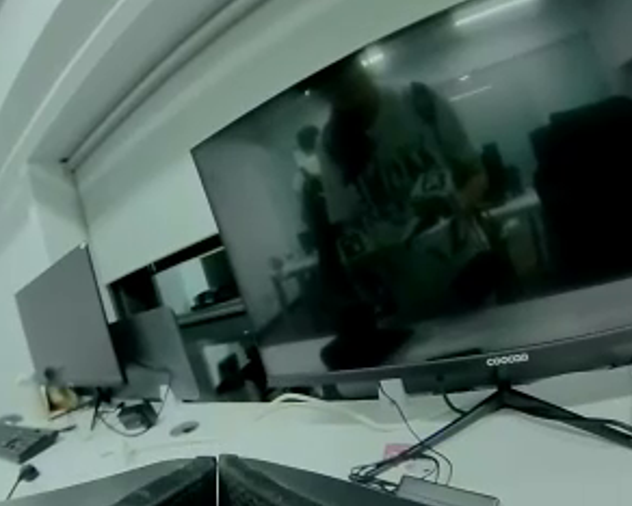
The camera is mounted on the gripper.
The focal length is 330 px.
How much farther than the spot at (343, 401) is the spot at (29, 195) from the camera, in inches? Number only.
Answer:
17.9
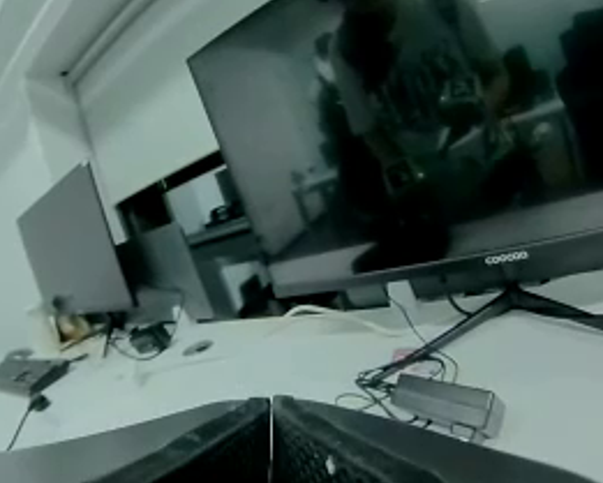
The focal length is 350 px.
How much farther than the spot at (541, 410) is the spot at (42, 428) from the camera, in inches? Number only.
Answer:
8.4
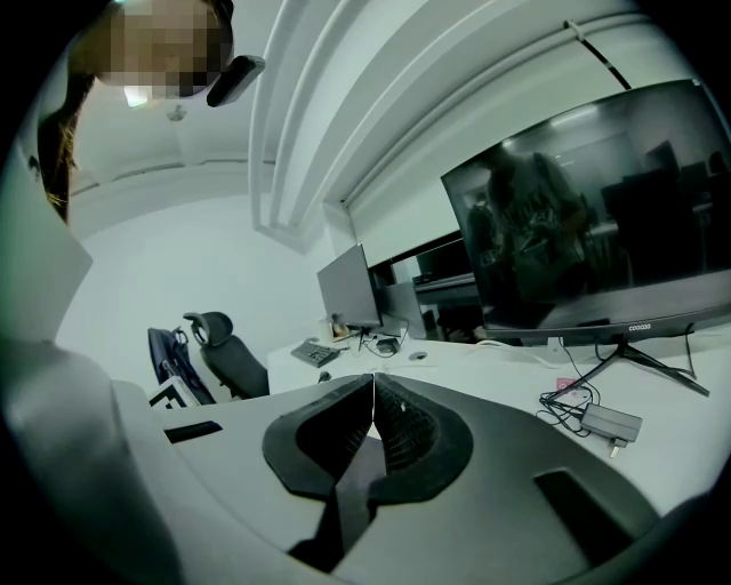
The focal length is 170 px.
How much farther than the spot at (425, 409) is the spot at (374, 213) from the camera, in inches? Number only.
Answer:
40.2
